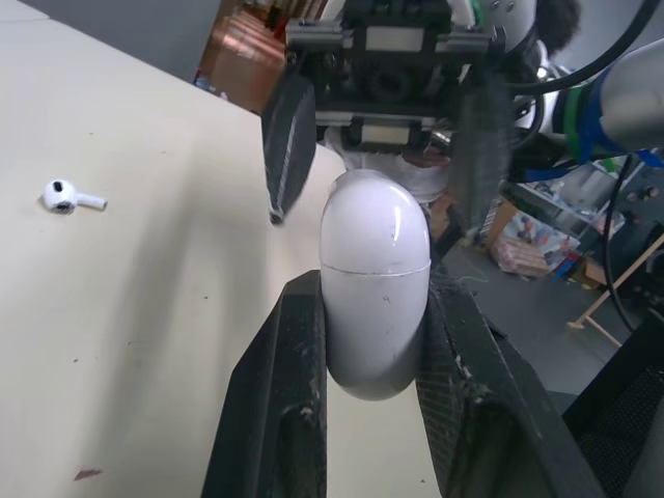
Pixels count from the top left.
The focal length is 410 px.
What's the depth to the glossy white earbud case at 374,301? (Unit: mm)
Approximately 71 millimetres.
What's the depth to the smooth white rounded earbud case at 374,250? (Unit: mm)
Approximately 71 millimetres.
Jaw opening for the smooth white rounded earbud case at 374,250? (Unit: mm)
Best guess: 19 millimetres.
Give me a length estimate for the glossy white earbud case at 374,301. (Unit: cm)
That's around 4.3 centimetres.
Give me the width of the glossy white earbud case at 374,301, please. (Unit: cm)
Roughly 1.9 centimetres.
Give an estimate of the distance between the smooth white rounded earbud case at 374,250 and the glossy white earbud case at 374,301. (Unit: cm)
Roughly 0.9 centimetres in a straight line.
